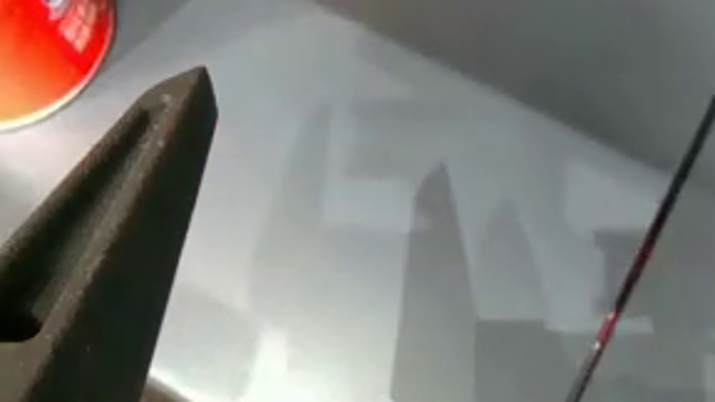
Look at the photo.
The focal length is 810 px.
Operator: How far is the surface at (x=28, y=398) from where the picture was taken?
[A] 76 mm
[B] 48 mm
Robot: A
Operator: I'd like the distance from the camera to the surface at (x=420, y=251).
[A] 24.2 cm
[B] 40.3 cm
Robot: A
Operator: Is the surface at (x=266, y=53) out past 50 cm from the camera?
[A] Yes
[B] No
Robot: B
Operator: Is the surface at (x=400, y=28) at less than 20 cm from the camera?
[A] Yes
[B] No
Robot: B
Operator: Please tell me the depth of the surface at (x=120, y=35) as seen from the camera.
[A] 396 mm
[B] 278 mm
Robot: B
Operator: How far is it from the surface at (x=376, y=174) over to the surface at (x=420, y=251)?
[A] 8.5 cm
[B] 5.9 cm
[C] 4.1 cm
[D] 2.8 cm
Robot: D
